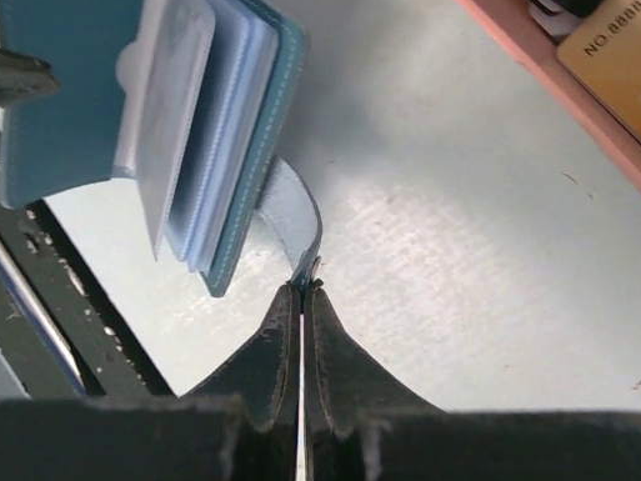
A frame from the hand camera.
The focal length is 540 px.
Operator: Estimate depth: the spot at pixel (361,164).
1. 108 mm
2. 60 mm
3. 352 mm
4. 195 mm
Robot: 4. 195 mm
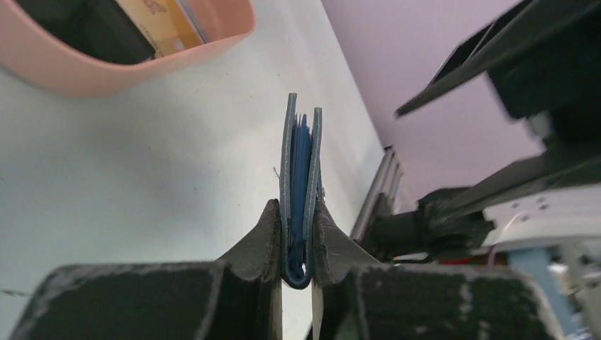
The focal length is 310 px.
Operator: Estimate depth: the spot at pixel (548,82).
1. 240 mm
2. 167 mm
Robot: 2. 167 mm
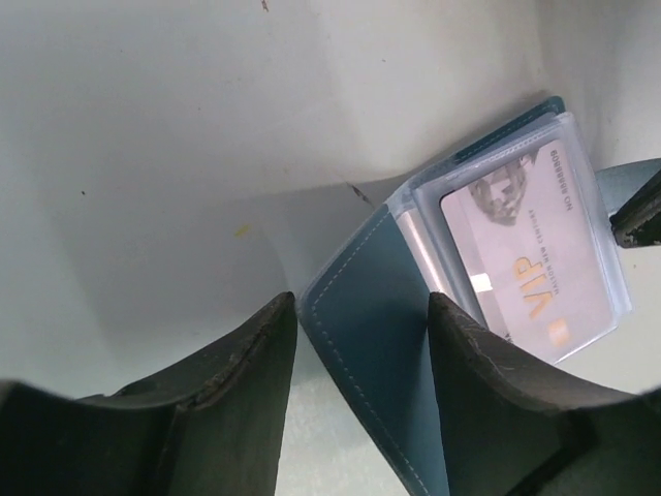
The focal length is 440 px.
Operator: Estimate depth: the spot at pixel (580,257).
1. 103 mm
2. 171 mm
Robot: 2. 171 mm
